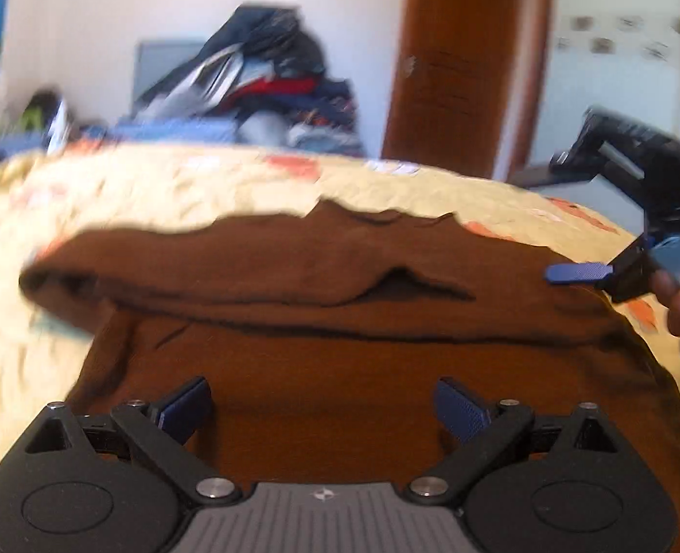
- what is distance of the surface at (51, 442) to the camera
Report lengths in cm.
= 6.6
- How far is the yellow flowered bedspread at (144, 198) from where the picture was taken (cm)?
= 35.6
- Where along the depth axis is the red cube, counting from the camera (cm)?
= Not found.
- Find the brown door. Give the pixel, then the depth in cm.
= (460, 71), 214.3 cm
- From the camera, how far is the surface at (86, 50) (cm)?
= 174.0
